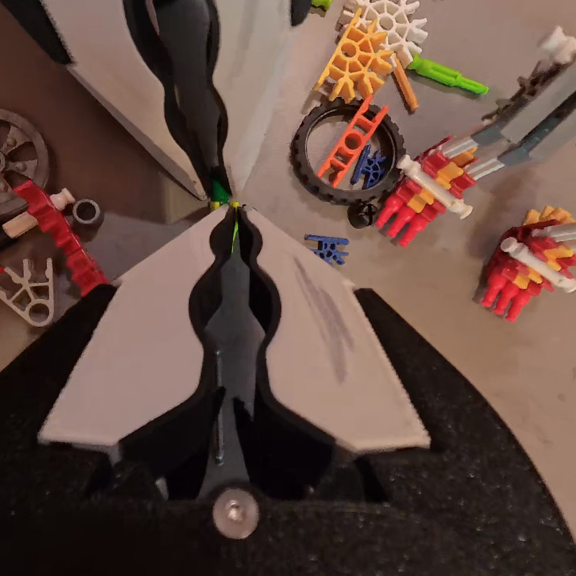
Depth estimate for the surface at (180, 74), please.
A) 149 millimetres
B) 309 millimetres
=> A
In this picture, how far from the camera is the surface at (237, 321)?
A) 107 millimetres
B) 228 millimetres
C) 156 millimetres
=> C
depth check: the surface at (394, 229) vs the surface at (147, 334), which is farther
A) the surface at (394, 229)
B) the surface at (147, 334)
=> A
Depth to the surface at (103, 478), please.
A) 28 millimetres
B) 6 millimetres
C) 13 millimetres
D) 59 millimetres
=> D
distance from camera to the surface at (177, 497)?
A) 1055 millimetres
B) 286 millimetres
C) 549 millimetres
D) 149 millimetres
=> D
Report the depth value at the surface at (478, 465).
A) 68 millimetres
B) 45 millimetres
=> A
